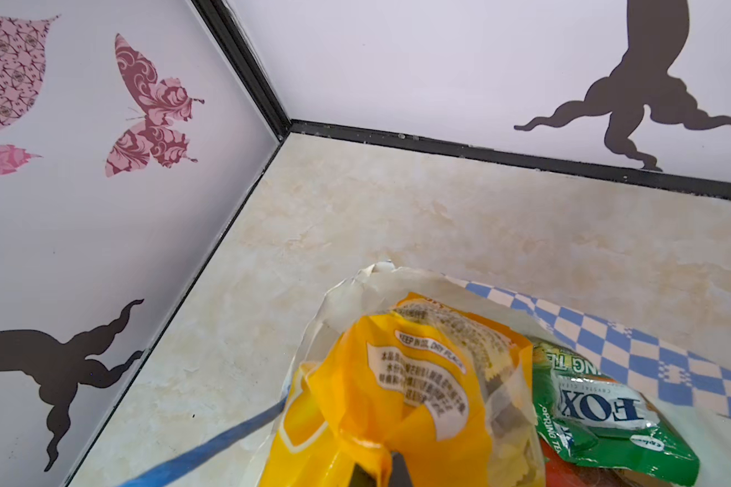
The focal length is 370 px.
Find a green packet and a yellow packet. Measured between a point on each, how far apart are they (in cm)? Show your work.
Green packet: at (602, 426), depth ≈ 26.5 cm
Yellow packet: at (418, 387), depth ≈ 10.0 cm
Difference across the image ≈ 16.7 cm
Depth difference = 26.5 − 10.0 = 16.5 cm
Straight-line distance = √(difference across the image² + depth difference²) = √(16.7² + 16.5²) = 23.5 cm
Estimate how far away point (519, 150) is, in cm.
57.8
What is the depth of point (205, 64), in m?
0.604
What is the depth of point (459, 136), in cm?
60.9
